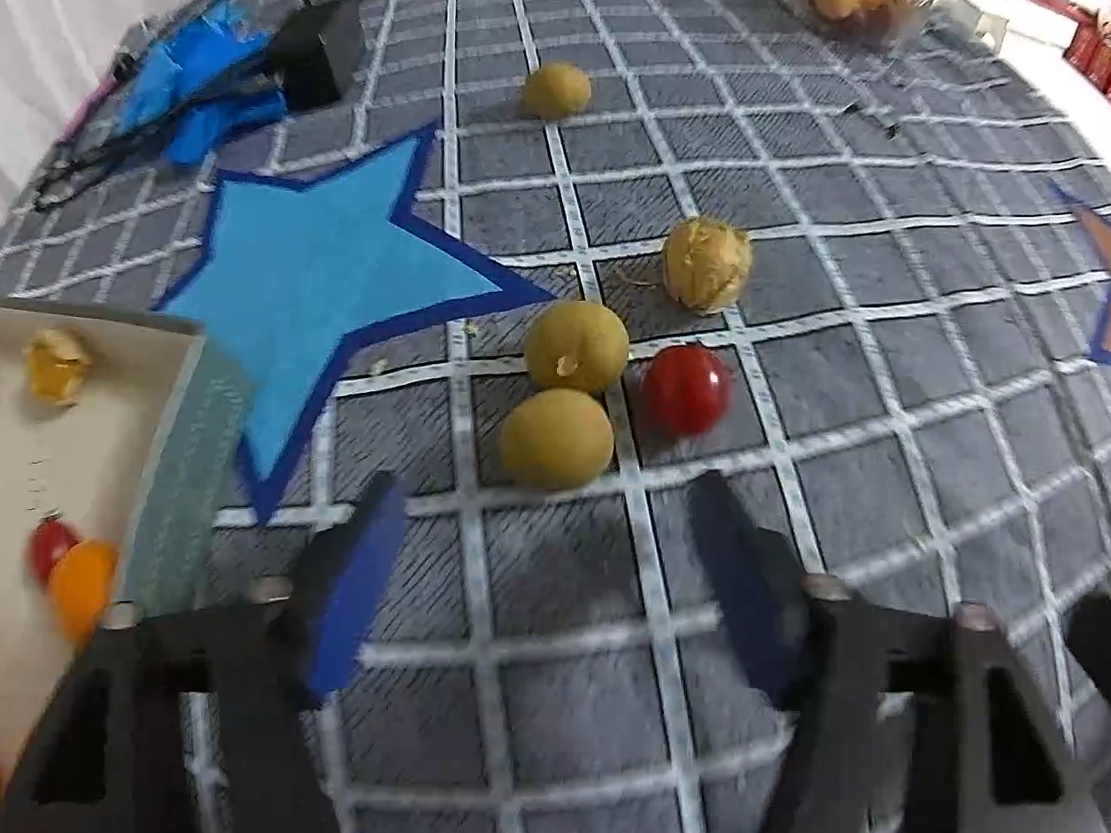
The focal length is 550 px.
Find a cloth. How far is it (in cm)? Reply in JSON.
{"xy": [551, 712], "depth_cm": 10.7}
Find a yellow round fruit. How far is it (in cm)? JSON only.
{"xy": [557, 440], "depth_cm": 12.3}
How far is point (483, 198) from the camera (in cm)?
19.6
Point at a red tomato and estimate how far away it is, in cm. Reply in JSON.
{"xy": [684, 383], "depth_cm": 13.3}
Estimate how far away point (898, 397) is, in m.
0.144
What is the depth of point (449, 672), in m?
0.112
